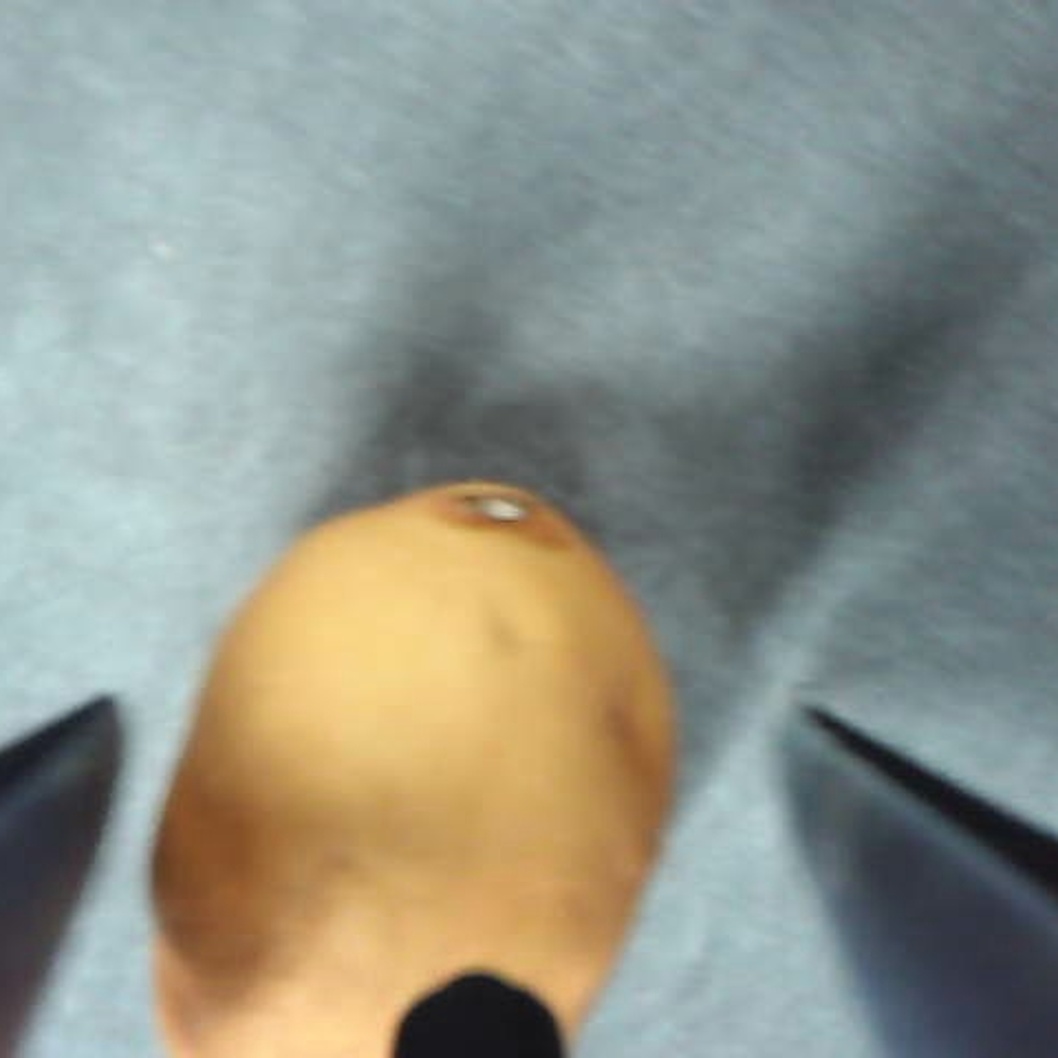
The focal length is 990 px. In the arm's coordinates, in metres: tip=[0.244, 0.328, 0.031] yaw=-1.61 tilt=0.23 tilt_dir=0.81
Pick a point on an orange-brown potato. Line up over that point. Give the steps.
Orange-brown potato: at (419, 794)
Where the gripper would land: (464, 717)
Gap right in the image ~ 0.002 m
Gap up in the image ~ 0.008 m, ignoring height (the point only appears below the landing spot because of the viewpoint)
Image right, in the arm's axes = (cos(yaw), sin(yaw)) = (cos(-1.61), sin(-1.61)) = (-0.039, -0.999)
Image up, in the arm's axes = (-sin(yaw), cos(yaw)) = (0.999, -0.039)
Move = gap right * image right + gap up * image up = 0.002 * (-0.039, -0.999) + 0.008 * (0.999, -0.039) = (0.008, -0.002) m
Target = tip + move = (0.244, 0.328) + (0.008, -0.002) = (0.252, 0.326) m
Distance to move = sqrt(0.008**2 + (-0.002)**2) = 0.008 m
Already lined up (within 0.02 m)? 0.008 < 0.02, so yes
